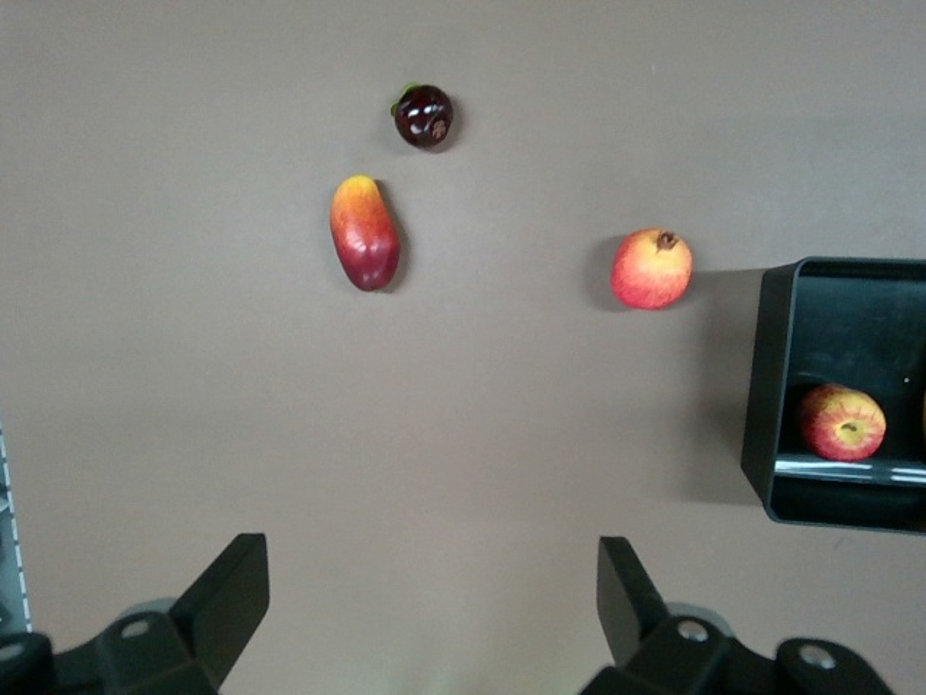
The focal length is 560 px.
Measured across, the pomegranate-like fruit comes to 73 millimetres.
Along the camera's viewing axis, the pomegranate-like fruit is 521 millimetres out.
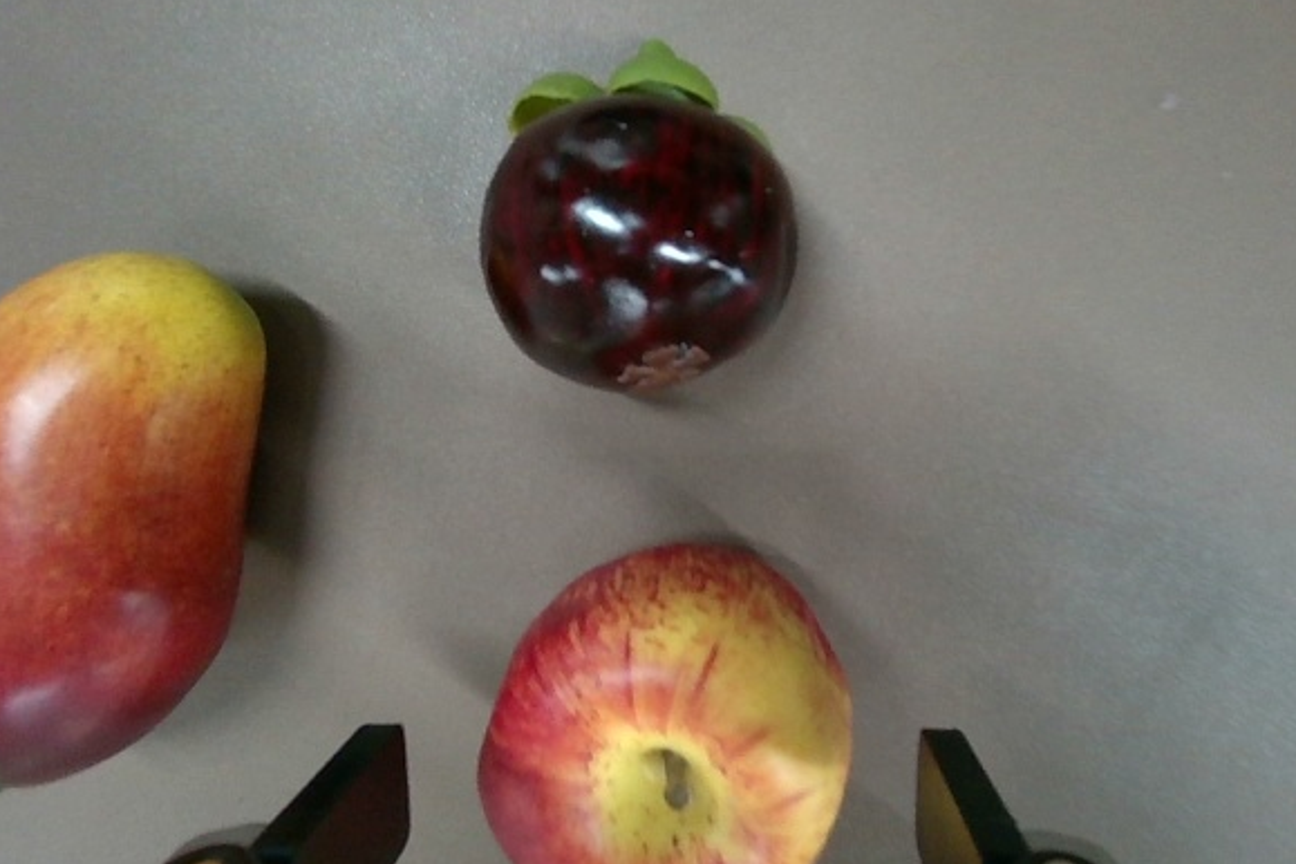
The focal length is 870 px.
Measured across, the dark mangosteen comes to 58 millimetres.
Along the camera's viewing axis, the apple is 151 millimetres out.
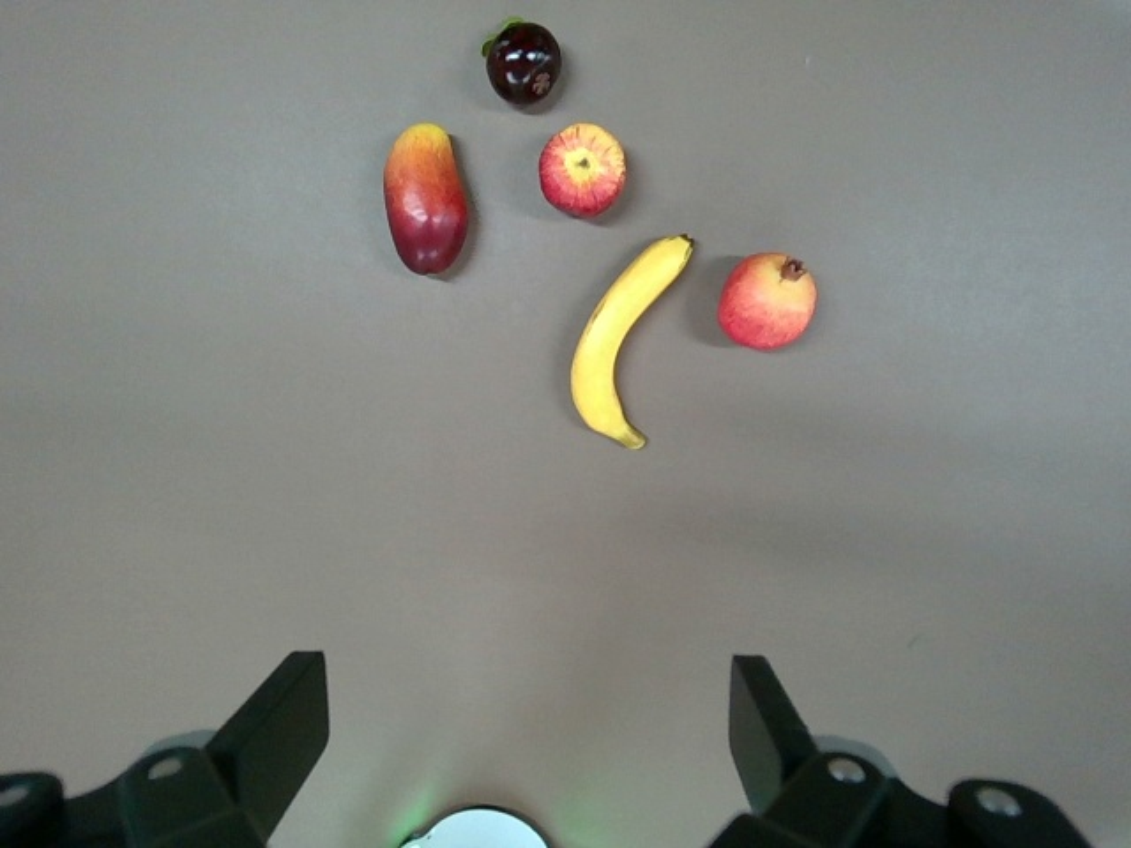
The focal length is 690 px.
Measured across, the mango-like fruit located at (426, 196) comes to 67 millimetres.
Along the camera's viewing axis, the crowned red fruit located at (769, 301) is 538 millimetres out.
